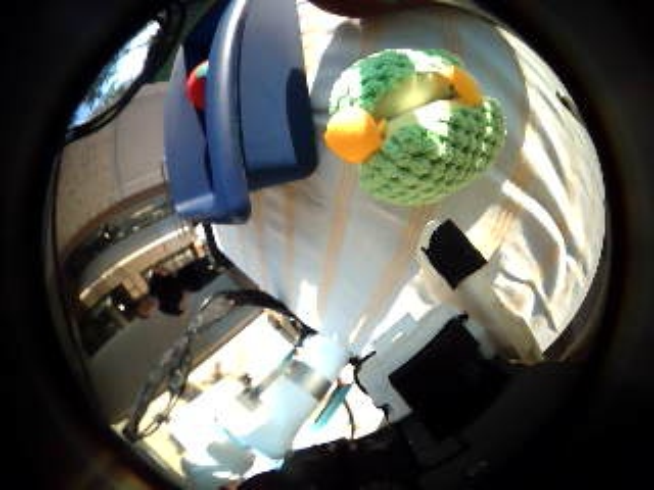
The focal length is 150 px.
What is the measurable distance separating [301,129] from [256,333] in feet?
11.70

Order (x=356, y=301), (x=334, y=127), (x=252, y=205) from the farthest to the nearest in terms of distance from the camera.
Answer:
(x=252, y=205)
(x=356, y=301)
(x=334, y=127)

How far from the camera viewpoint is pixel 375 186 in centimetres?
6.6

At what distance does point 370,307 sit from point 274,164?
175 mm

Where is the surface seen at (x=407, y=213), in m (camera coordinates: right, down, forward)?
(0.064, -0.021, 0.111)

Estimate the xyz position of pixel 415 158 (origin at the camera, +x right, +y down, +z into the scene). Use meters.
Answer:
(0.030, -0.027, 0.043)

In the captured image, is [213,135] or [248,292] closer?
[213,135]

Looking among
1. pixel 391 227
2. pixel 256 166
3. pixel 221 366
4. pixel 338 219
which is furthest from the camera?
pixel 221 366

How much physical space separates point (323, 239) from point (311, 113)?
0.13 m

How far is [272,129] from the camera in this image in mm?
80

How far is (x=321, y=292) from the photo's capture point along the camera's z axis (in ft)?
0.70

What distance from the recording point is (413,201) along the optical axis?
6.6 centimetres

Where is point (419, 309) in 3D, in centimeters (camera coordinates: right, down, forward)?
(9.6, 7.0, 13.6)

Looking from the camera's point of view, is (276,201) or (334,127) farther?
(276,201)

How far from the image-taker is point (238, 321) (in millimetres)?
2785

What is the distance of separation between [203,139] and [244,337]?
3.50 meters

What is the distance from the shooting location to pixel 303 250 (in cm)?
19.7

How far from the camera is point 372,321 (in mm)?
180

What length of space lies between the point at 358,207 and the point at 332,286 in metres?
0.11

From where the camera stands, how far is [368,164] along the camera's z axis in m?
0.06

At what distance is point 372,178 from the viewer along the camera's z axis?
0.06m

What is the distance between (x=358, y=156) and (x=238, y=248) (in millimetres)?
350

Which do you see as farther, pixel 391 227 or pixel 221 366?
pixel 221 366
